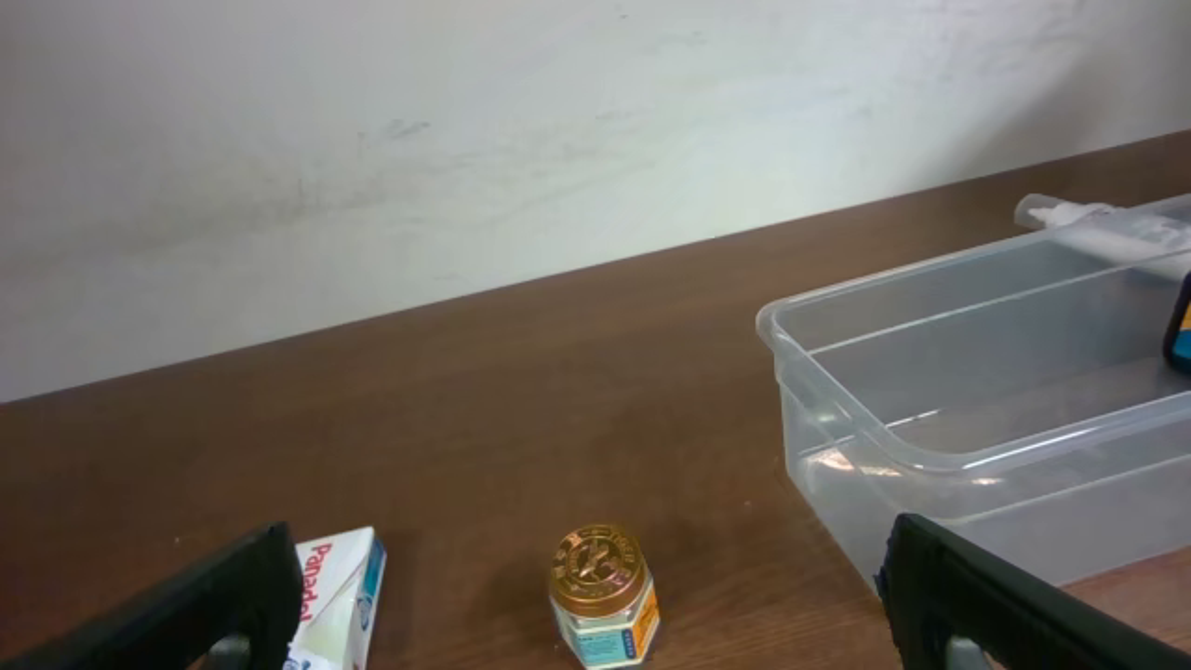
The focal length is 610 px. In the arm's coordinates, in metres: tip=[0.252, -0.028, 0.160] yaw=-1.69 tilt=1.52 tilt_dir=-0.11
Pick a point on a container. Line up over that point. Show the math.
Container: pixel (602, 579)
Where the gripper would land: below the image
Gap right in the image ≈ -0.017 m
Gap up in the image ≈ 0.094 m
Image right, in the arm's axes = (cos(yaw), sin(yaw)) = (cos(-1.69), sin(-1.69)) = (-0.119, -0.993)
Image up, in the arm's axes = (-sin(yaw), cos(yaw)) = (0.993, -0.119)
Move = gap right × image right + gap up × image up = -0.017 × (-0.119, -0.993) + 0.094 × (0.993, -0.119) = (0.095, 0.006) m
New position = tip + move = (0.252, -0.028) + (0.095, 0.006) = (0.347, -0.022) m
Distance to move = √(0.095² + 0.006²) = 0.095 m
Lined up to begin with (within 0.02 m)? 0.095 ≥ 0.02, so no
